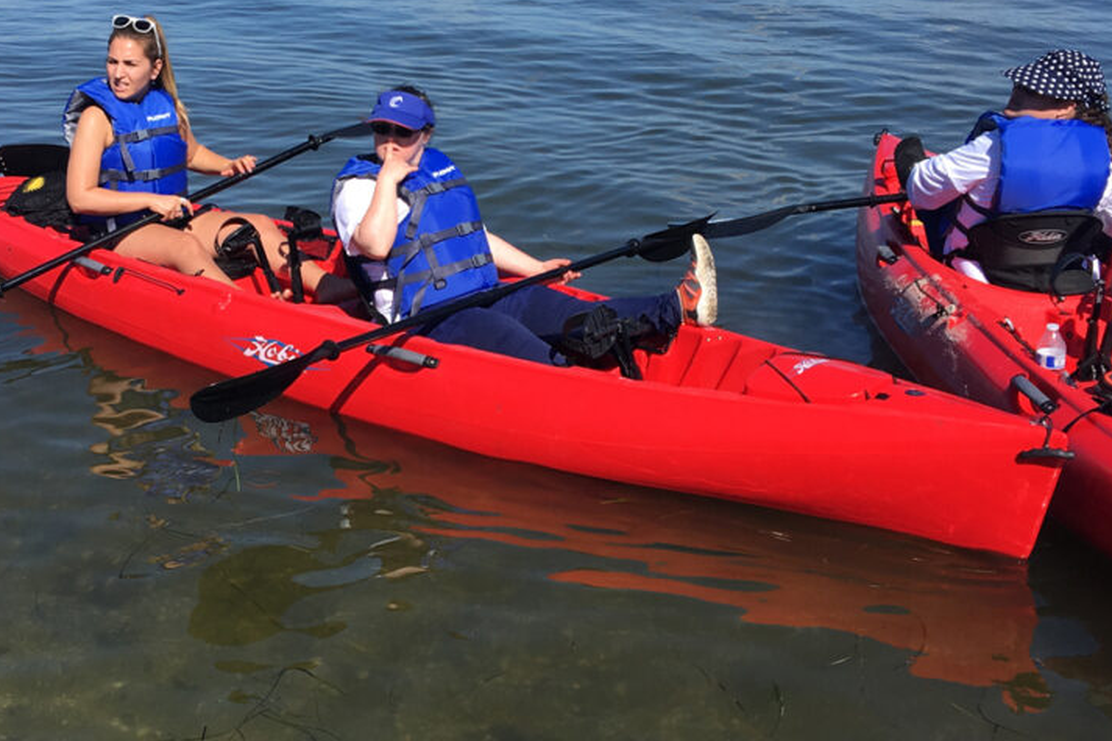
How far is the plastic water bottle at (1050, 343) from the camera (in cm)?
606.2
